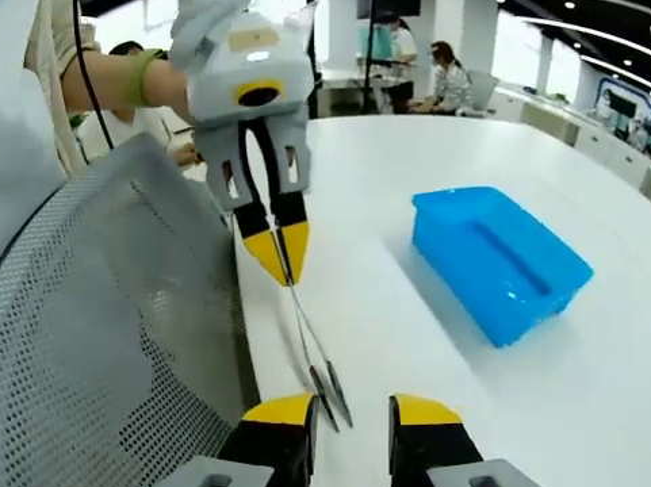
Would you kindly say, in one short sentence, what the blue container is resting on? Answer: The blue container is on the white table.
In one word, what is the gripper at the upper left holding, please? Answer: Tweezers
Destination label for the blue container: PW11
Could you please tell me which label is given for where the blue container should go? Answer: PW11
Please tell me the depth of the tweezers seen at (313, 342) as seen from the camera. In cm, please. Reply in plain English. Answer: Around 21.0 centimetres.
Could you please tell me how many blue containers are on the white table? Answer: One container
